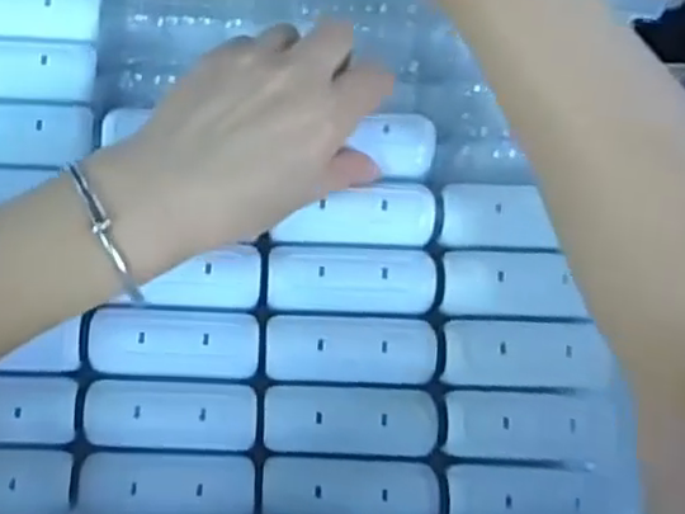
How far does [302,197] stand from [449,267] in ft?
0.30

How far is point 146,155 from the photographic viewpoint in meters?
0.30

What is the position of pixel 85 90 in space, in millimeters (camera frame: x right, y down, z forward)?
(-122, -78, 377)

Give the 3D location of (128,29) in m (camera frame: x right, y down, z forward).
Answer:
(-0.103, -0.109, 0.386)

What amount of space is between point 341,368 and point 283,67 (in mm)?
136

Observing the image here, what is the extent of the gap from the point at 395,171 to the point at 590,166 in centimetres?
9.8

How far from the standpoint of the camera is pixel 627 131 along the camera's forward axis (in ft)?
1.05

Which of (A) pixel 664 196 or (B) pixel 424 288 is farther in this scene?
(B) pixel 424 288

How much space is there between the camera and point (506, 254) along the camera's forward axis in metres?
0.39

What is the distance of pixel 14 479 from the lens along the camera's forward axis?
340mm

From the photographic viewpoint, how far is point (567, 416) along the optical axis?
377mm

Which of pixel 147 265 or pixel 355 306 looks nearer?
pixel 147 265

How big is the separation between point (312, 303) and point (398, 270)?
4.2 centimetres

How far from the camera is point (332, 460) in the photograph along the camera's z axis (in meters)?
0.37

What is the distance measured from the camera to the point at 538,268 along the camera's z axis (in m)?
0.39

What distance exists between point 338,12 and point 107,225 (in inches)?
6.95

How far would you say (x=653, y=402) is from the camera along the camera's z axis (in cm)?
33.2

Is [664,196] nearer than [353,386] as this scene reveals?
Yes

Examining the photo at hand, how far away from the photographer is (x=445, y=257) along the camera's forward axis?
39.3cm

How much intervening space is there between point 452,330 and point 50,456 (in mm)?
186

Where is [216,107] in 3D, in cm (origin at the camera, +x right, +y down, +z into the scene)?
(-5.0, -5.8, 31.6)
